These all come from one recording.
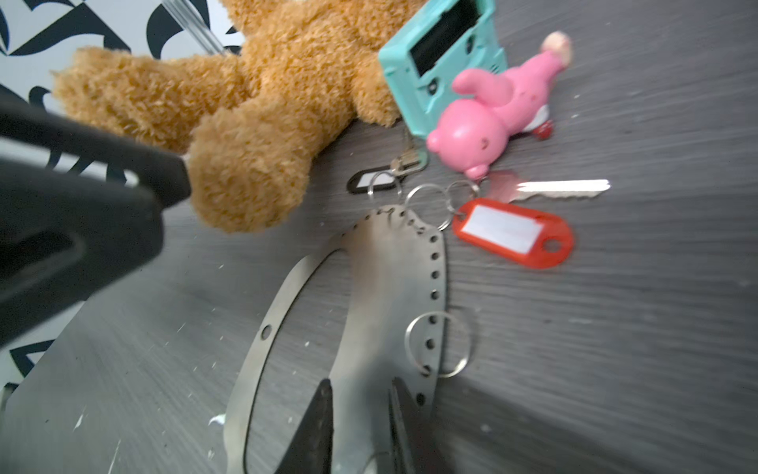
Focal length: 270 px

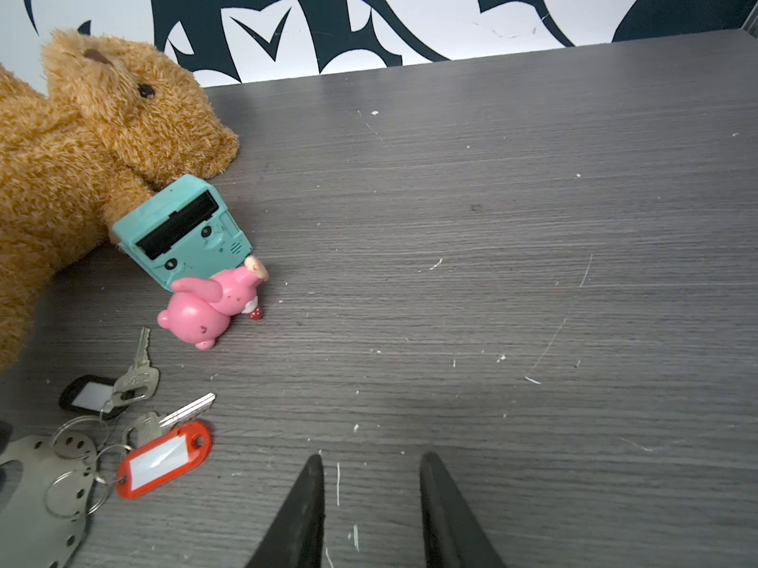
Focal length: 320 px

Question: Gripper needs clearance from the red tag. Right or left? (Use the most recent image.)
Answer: right

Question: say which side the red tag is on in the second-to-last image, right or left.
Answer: right

